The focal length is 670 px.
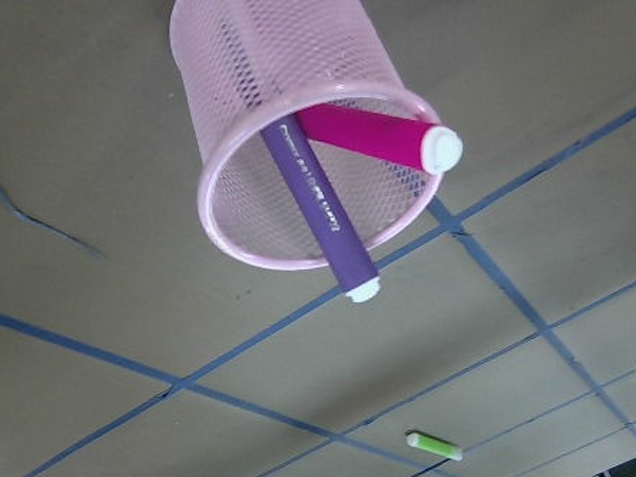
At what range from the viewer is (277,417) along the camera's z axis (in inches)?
24.39

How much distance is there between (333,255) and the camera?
24.5cm

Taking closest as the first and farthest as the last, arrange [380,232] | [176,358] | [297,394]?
[380,232]
[176,358]
[297,394]

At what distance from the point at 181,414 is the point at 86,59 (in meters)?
0.359

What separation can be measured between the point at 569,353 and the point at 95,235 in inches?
20.35

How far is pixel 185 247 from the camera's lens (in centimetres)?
40.5

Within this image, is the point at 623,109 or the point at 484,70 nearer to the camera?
the point at 484,70

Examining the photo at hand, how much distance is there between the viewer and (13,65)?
0.910 ft

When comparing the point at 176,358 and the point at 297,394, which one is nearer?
the point at 176,358

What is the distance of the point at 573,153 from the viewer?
1.417ft

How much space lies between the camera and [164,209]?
374 mm

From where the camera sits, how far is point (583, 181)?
0.458 meters

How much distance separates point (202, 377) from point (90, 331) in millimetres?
113

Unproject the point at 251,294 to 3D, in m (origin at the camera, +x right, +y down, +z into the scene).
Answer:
(-0.046, 0.039, 0.462)

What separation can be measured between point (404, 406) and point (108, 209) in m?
0.425

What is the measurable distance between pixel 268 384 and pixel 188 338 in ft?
0.373

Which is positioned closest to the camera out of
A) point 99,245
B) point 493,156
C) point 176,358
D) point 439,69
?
point 439,69

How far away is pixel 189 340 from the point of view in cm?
48.2

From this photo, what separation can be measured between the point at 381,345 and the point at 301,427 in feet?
0.471

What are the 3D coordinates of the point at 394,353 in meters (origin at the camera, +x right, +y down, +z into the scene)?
(0.068, 0.102, 0.592)

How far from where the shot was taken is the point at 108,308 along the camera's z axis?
0.429 m

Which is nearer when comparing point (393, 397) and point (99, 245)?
point (99, 245)

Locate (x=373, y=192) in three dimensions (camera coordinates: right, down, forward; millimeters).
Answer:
(22, -18, 272)
